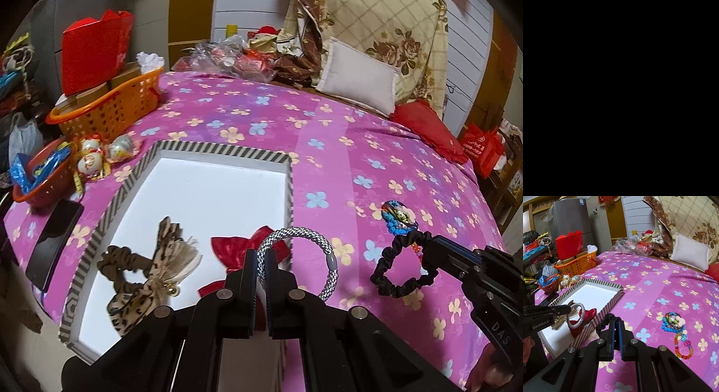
How far is the pink flowered bedspread at (672, 280) to the spot at pixel (545, 322)? No need to be exact.
495 millimetres
Which is more close to camera, the spot at pixel (641, 328) or the spot at pixel (609, 334)?
the spot at pixel (609, 334)
Compute the depth of the pink flowered bedspread at (672, 280) in camera coordinates. No need to be exact.
410 millimetres
camera to the spot at pixel (663, 233) distance pls
No need to be exact.
723 millimetres
Is the spot at pixel (675, 253) nearer to the point the photo was taken from than the spot at pixel (589, 296)? Answer yes or no.
no
which is deeper the spot at pixel (545, 322) or the spot at pixel (563, 262)
the spot at pixel (563, 262)
